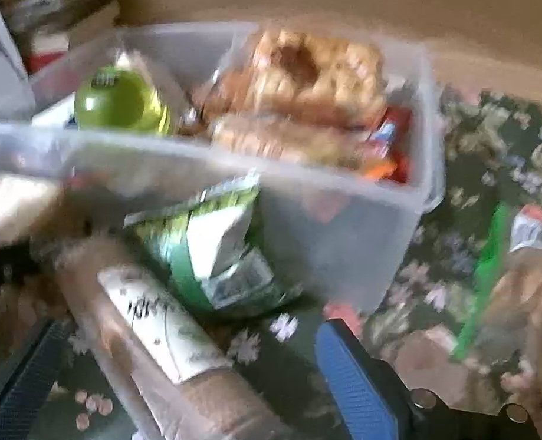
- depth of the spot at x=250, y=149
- 0.162m.
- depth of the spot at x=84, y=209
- 0.191m.
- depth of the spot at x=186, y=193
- 0.144m.
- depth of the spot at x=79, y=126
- 0.162m.
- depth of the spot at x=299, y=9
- 0.304m.
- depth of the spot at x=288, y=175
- 0.116m.
